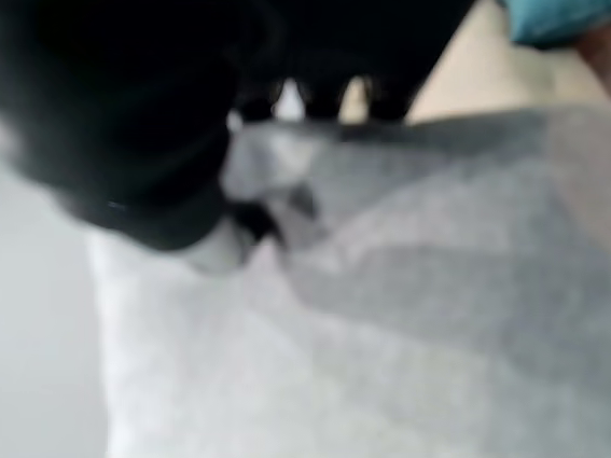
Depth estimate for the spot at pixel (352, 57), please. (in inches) I'd estimate 3.2 in.
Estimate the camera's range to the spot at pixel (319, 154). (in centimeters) That's 11.5 cm.
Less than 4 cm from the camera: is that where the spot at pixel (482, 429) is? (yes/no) No.
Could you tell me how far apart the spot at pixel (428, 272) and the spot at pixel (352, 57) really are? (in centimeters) About 5.9 cm.
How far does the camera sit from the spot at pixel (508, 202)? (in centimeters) Looks like 10.3 cm.
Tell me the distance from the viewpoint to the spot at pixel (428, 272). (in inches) Maybe 3.8 in.
